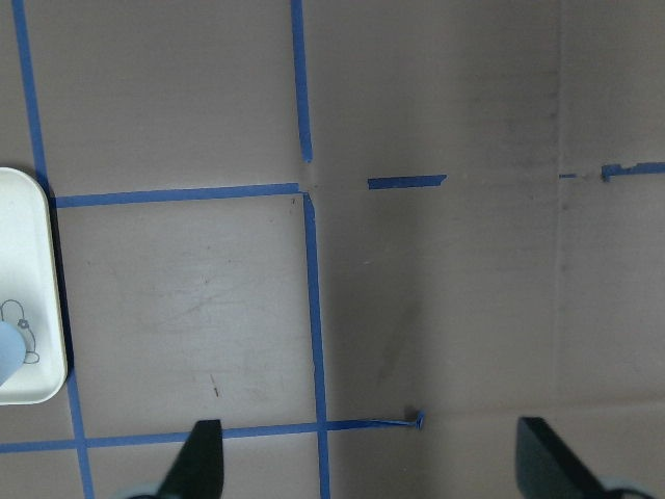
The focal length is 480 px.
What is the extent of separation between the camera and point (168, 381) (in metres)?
0.472

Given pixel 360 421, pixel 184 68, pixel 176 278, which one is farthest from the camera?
pixel 360 421

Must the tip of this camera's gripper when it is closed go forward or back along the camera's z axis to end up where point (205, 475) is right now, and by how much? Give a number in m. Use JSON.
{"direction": "back", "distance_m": 0.036}

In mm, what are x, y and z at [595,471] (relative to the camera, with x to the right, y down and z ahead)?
(275, 236, 508)

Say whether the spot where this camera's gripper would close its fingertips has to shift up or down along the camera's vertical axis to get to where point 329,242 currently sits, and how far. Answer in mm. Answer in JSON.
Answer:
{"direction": "up", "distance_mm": 64}

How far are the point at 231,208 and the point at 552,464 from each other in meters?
0.373

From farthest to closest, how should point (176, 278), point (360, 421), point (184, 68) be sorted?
point (360, 421) > point (176, 278) > point (184, 68)

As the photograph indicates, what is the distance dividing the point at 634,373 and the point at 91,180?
0.565 metres

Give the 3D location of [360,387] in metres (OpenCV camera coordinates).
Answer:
(0.023, 0.138, 0.482)

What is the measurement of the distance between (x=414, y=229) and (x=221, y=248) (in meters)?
0.183

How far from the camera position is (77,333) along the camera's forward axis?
461mm

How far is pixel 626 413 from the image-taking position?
1.635ft

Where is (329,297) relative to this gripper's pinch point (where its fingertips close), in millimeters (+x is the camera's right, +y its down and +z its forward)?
(-19, -11, 305)

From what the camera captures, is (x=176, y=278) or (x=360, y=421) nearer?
(x=176, y=278)

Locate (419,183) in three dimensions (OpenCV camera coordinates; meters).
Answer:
(0.077, -0.062, 0.452)

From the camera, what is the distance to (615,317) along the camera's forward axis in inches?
18.92

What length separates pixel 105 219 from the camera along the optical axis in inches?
17.53

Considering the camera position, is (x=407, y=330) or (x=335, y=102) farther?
(x=407, y=330)

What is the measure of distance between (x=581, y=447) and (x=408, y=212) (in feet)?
1.020

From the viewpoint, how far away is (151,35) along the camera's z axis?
0.422 meters

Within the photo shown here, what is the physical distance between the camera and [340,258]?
1.509ft

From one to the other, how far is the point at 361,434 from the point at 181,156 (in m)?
0.324

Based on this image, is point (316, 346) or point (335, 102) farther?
point (316, 346)

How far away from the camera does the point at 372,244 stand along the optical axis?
18.08 inches

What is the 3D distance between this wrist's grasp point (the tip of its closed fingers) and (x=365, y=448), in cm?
36.3

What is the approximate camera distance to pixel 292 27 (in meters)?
0.425

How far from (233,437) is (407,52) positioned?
1.336 feet
